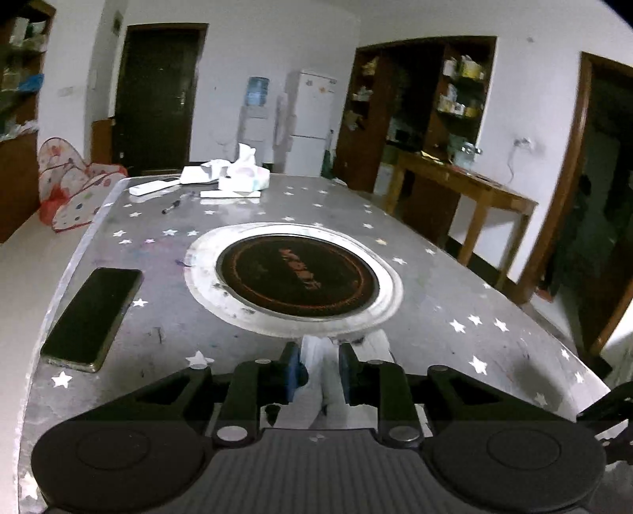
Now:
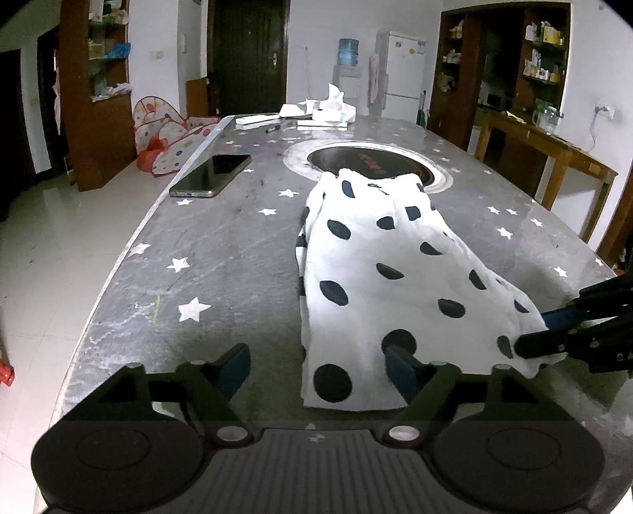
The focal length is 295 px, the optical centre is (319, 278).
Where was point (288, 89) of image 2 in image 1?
[194, 130]
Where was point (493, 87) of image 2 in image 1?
[402, 122]
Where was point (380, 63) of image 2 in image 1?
[289, 103]
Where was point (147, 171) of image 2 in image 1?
[48, 225]
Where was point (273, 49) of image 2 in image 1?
[182, 88]
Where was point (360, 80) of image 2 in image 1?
[267, 121]
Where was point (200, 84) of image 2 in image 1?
[106, 125]
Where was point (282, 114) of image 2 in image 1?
[183, 178]
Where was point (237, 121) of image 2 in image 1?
[131, 190]
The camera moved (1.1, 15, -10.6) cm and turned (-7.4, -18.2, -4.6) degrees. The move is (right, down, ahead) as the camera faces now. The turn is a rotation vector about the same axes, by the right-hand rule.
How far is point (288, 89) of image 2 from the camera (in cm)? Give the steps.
Same point in image 1: (194, 130)
Lens distortion: too large to triangulate
Estimated depth ≈ 331.7 cm
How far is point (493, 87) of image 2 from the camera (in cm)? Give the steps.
Same point in image 1: (402, 122)
Lens distortion: too large to triangulate
Estimated depth ≈ 299.7 cm
